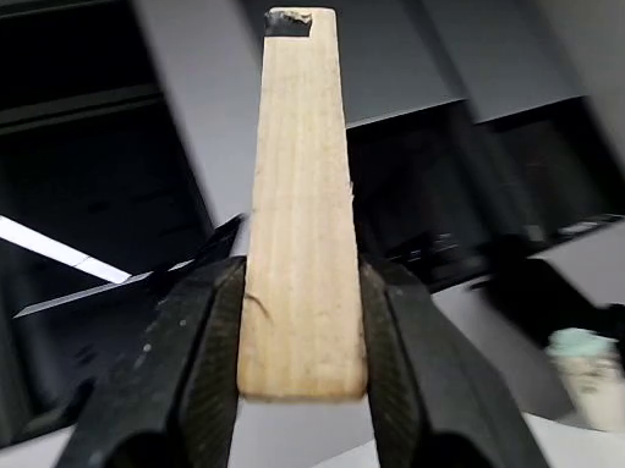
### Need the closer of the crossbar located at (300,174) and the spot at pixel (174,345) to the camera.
The spot at pixel (174,345).

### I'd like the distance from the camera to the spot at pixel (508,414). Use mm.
53 mm.

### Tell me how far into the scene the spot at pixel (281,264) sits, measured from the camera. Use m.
0.092 m.

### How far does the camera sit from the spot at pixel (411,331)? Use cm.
6.4 cm.

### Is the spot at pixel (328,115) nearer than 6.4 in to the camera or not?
Yes.

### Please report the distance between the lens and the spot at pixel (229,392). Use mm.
74 mm.

